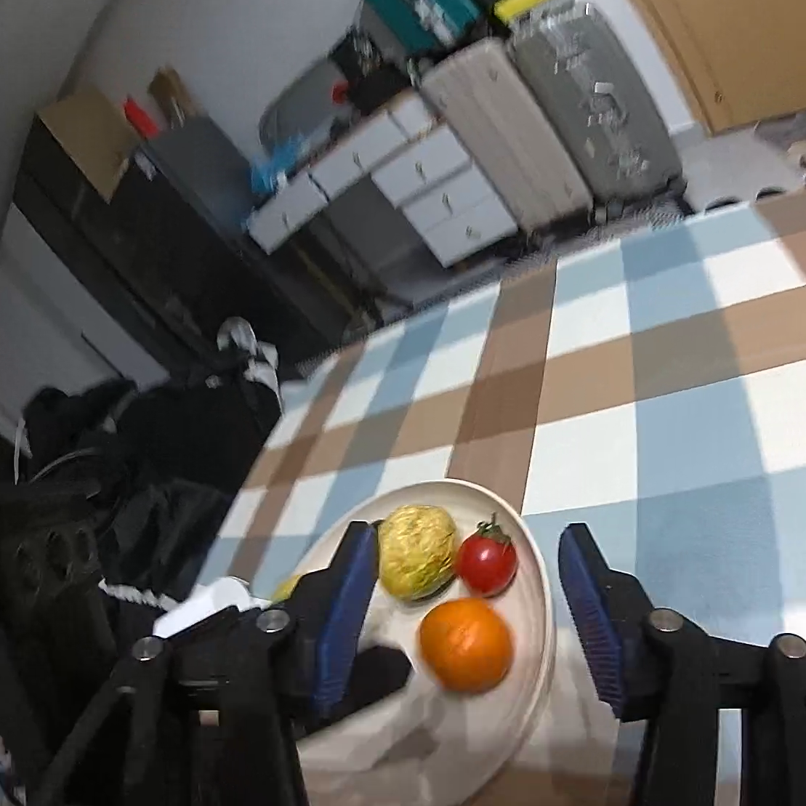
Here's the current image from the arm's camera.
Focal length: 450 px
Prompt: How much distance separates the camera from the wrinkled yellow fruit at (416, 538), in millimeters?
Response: around 211 millimeters

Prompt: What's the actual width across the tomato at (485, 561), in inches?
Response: around 1.1 inches

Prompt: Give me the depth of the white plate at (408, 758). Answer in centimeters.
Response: around 17.0 centimeters

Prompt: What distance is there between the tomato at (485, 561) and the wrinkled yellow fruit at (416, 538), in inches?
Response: around 1.5 inches

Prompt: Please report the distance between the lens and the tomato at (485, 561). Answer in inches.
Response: around 7.7 inches

